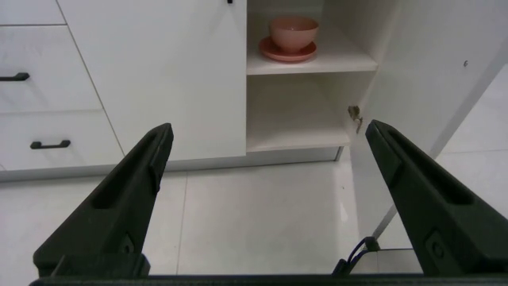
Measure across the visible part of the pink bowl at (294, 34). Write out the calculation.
Real size ≈ 12.4 cm
Edge pixels: (271, 34), (315, 34)
Apparent size = 315 − 271 = 44 px
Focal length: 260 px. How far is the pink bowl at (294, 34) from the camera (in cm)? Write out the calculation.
Distance from the camera = focal length × real size ÷ apparent size = 260 × 12.4 ÷ 44 = 73.3 cm
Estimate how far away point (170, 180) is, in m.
0.924
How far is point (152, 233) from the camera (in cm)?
77.5
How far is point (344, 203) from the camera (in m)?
0.871
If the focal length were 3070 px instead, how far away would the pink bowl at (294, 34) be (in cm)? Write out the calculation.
Distance from the camera = focal length × real size ÷ apparent size = 3070 × 12.4 ÷ 44 = 865.2 cm
